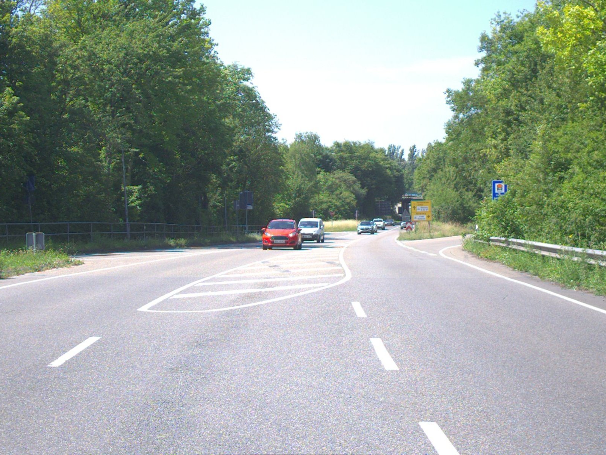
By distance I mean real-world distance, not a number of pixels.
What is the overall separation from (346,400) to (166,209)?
68.1 metres

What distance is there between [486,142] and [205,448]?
57.0 meters

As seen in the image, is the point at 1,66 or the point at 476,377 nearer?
the point at 476,377

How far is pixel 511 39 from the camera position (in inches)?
2455

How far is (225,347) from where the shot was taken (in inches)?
553

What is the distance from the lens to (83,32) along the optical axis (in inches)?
2750

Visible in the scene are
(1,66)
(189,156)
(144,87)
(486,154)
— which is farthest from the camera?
(189,156)

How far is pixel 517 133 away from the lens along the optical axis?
54.6 meters

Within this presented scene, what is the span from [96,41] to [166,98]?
15.3 ft

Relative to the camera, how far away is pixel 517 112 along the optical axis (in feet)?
179

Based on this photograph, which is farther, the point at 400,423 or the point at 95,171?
the point at 95,171

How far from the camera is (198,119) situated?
3040 inches

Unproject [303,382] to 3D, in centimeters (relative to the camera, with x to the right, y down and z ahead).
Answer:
(1, 132, 1115)

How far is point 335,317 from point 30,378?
728cm

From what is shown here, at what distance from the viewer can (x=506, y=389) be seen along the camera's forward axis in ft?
35.6

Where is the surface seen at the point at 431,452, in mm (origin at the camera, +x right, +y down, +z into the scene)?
(794, 1379, 8051)

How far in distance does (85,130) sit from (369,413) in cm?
5435

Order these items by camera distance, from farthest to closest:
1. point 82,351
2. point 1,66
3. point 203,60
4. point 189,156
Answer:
point 189,156 → point 203,60 → point 1,66 → point 82,351

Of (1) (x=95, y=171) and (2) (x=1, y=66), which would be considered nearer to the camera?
(2) (x=1, y=66)

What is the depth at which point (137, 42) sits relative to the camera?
6477 centimetres

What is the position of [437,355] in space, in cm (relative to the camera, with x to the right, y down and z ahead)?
(138, 130, 1337)

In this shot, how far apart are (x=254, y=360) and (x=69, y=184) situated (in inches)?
1907

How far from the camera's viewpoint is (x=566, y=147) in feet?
131
